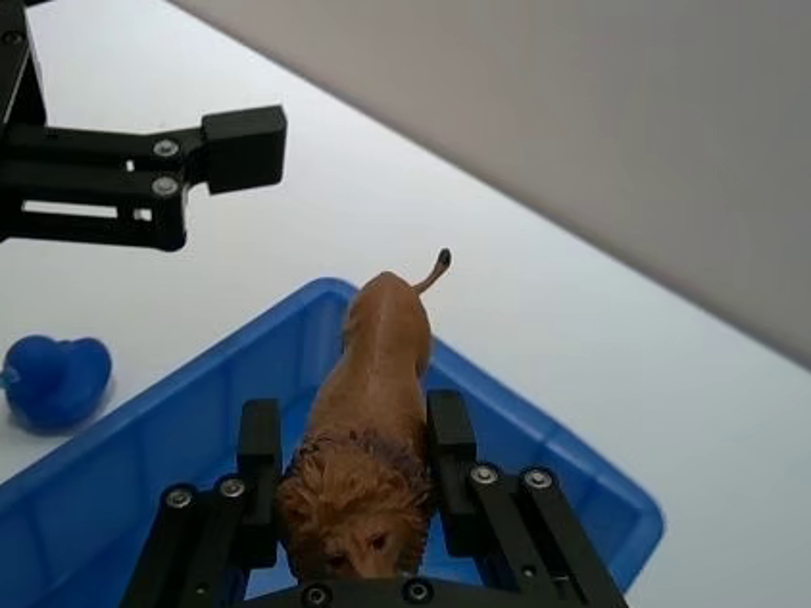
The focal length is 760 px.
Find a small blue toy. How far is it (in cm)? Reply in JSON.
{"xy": [56, 380], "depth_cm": 35.2}
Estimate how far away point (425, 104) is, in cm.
59.5
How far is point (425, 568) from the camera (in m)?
0.322
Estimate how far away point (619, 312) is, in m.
0.476
